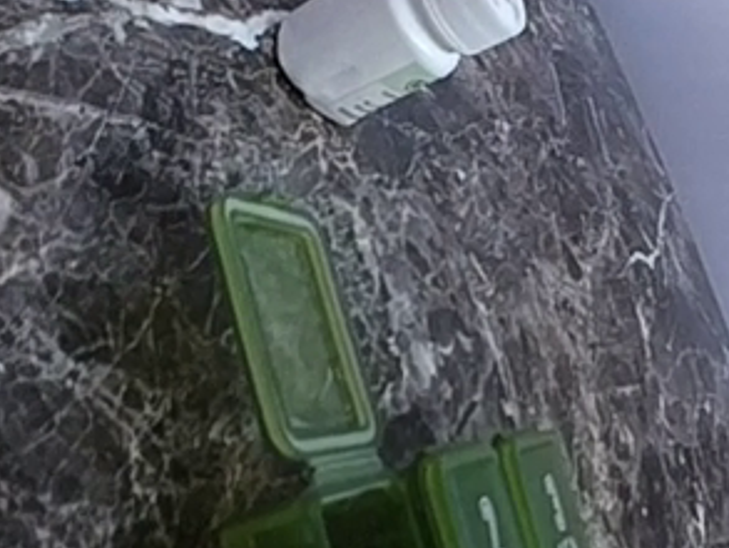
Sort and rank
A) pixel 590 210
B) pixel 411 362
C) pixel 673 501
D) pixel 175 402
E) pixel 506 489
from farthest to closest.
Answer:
pixel 590 210 → pixel 673 501 → pixel 411 362 → pixel 506 489 → pixel 175 402

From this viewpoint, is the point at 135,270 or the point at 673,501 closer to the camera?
the point at 135,270

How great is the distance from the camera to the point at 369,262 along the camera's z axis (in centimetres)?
19.0

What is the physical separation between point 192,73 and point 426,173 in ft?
0.286

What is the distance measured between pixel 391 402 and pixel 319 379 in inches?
2.05

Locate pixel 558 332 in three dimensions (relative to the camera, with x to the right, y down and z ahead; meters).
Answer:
(0.063, 0.019, 0.272)

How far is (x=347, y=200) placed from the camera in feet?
0.630

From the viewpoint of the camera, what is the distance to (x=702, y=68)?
605 millimetres

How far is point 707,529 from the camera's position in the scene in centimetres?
34.6

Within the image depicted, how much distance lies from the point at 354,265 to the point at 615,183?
0.270 m

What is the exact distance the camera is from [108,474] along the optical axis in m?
0.111

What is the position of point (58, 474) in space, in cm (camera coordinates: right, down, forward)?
(-4.0, 2.5, 10.5)

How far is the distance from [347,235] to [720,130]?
0.514 metres

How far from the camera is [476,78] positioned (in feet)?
0.979

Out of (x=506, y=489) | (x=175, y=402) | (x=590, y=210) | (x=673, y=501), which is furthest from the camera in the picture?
(x=590, y=210)

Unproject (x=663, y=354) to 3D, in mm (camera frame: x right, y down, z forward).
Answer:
(139, 36, 380)

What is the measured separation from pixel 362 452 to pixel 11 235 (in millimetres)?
60

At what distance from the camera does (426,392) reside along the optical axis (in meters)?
0.190

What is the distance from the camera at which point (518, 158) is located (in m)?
0.301

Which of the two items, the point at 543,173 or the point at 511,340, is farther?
the point at 543,173

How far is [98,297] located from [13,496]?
0.112 ft

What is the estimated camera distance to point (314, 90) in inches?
7.34
